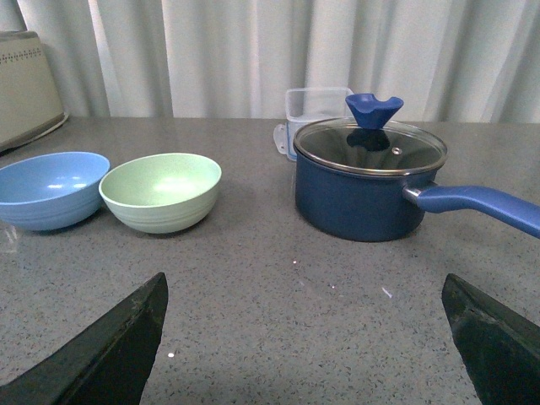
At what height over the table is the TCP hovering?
15.0 centimetres

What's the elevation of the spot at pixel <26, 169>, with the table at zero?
4.8 centimetres

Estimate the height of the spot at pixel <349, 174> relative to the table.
8.3 centimetres

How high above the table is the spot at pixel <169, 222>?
3.2 centimetres

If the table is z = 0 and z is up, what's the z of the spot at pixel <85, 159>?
5.0 centimetres

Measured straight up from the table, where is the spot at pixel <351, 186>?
6.9 centimetres

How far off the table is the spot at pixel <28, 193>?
2.5 centimetres

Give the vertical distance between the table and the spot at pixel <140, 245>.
0.0 centimetres

